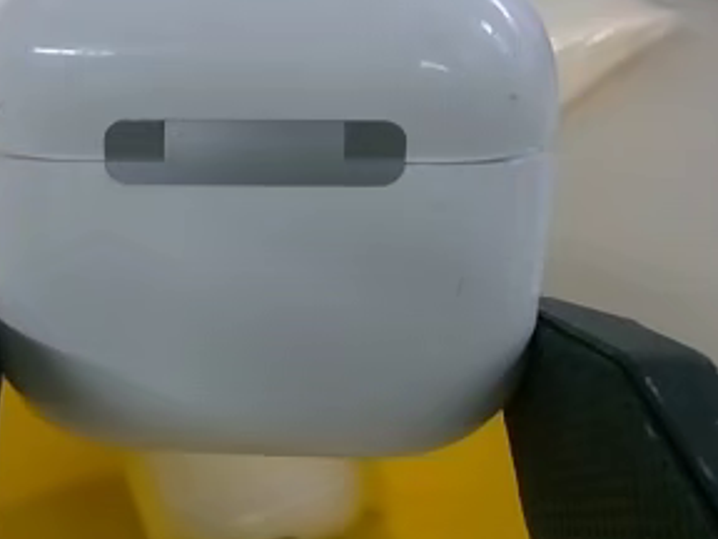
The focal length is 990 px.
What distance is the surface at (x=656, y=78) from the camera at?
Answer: Roughly 460 millimeters from the viewpoint.
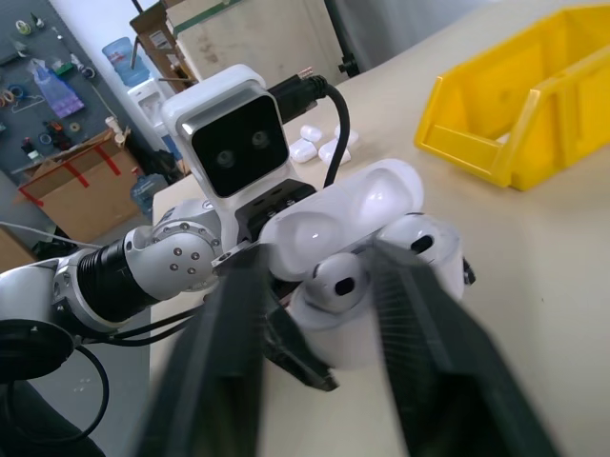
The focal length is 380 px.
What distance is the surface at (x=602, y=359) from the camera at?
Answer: Roughly 169 millimeters from the viewpoint.
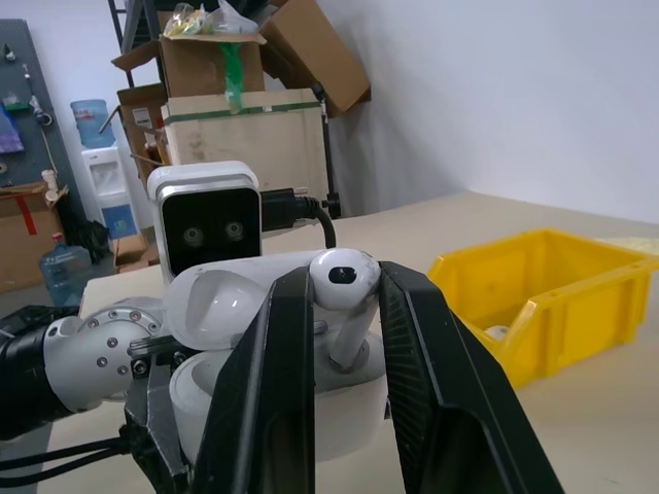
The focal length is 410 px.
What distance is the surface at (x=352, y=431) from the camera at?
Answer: Roughly 107 millimeters from the viewpoint.
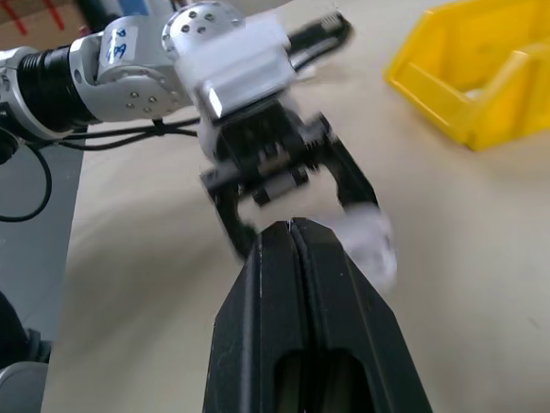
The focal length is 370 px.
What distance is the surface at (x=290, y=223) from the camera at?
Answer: Roughly 90 millimeters from the viewpoint.
